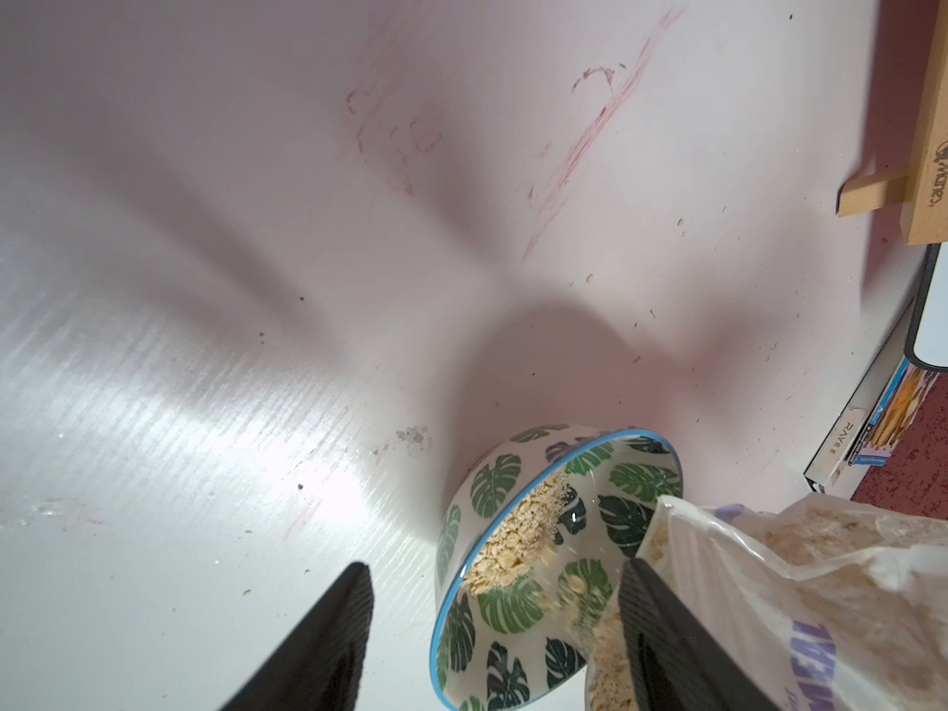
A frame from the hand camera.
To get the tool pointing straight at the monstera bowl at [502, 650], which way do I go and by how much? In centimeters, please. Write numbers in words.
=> right zero centimetres / down ten centimetres
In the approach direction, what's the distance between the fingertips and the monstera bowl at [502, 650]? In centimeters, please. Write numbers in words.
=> four centimetres
